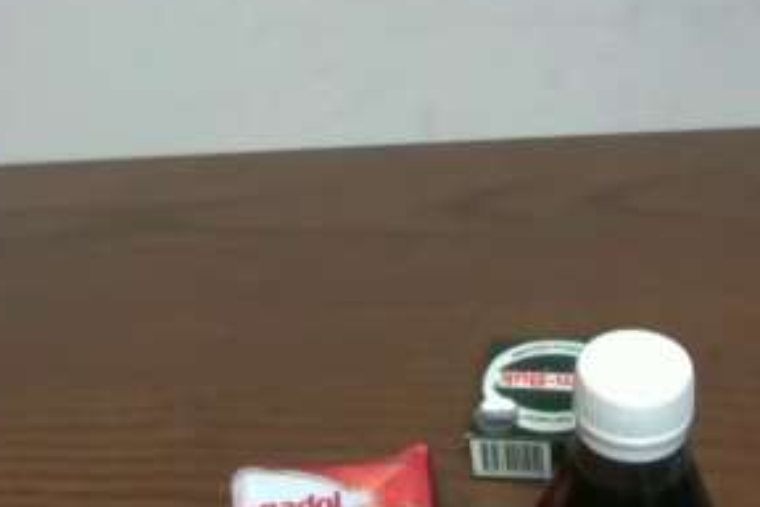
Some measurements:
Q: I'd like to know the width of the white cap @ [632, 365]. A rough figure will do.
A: I'd estimate 1 inch.
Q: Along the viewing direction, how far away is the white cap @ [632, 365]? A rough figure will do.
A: The white cap @ [632, 365] sits about 8 inches away.
